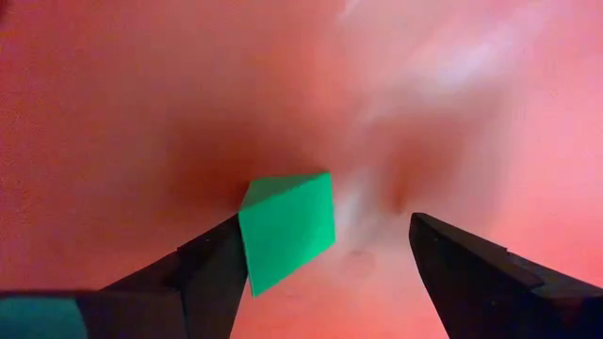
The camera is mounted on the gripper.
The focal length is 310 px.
From the spot at pixel (310, 210), how far is the spot at pixel (82, 24) in millimeters?
97
Tell me the distance between the spot at pixel (301, 256) and the spot at pixel (504, 56). Use millimeters.
99
I need the actual distance from the spot at pixel (333, 130) to the spot at pixel (364, 21), not the on-screen one. Use millimeters.
38
How far off is the spot at pixel (220, 57) from whoever took this picture in millimeters?
103
Please tell me the depth of the spot at pixel (301, 256) as seen from the camera. Use millimeters.
103
What's the z-distance of the spot at pixel (82, 24) from the camera in millimeters?
99
